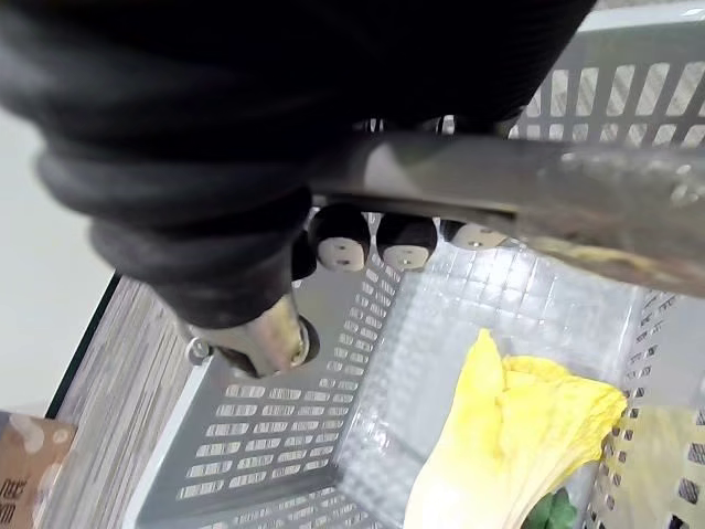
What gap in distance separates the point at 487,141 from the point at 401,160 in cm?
1.6

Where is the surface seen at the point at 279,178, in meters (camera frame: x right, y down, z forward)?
(-0.013, -0.015, 0.059)

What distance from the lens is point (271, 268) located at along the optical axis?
0.226ft

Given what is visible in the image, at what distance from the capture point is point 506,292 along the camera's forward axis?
1.044ft

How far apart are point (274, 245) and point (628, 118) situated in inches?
9.63

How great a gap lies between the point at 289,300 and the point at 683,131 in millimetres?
254

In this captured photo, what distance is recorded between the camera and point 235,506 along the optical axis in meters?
0.24

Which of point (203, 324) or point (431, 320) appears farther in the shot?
point (431, 320)

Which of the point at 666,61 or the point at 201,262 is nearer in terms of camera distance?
the point at 201,262

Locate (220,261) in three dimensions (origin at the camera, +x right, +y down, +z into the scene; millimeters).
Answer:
(-24, -1, 61)

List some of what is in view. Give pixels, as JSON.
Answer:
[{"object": "pale yellow leafy vegetable", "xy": [517, 440]}]

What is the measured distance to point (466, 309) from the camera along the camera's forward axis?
0.33m

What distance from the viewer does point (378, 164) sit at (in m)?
0.07

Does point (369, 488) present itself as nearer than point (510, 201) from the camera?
No

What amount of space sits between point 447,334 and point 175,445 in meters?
0.24

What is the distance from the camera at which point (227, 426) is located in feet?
0.73

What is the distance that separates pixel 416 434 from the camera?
309 millimetres

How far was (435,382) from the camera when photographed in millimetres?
318
